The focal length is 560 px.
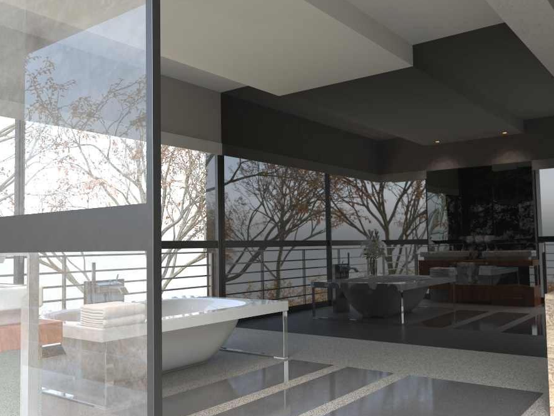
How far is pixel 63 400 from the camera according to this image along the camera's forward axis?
214 centimetres

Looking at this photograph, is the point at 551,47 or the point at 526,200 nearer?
the point at 551,47

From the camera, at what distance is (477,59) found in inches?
205

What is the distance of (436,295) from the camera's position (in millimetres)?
5355

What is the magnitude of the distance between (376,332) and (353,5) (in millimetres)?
3190

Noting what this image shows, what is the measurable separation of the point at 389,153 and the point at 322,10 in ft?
6.31

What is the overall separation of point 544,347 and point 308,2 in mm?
3468

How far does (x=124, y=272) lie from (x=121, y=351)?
1.37 ft

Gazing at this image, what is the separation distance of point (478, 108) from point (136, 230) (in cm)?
472

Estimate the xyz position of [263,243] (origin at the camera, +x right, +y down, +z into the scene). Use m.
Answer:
(-0.17, 0.43, 6.68)

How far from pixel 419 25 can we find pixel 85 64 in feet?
9.97

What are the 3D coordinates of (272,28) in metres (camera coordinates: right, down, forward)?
(-0.04, -1.48, 4.58)

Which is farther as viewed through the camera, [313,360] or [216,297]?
[216,297]

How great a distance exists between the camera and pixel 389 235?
18.7 ft

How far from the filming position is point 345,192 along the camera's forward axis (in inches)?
237

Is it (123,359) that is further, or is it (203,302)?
(203,302)

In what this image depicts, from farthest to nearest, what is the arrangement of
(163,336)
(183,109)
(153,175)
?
(183,109) → (163,336) → (153,175)

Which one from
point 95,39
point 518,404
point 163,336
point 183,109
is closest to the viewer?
point 518,404

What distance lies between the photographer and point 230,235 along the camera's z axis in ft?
23.0

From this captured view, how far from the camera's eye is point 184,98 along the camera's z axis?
6705mm

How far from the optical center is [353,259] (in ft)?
19.4

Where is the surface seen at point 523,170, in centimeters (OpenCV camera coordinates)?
(218, -33, 493)

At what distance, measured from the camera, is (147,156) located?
109cm
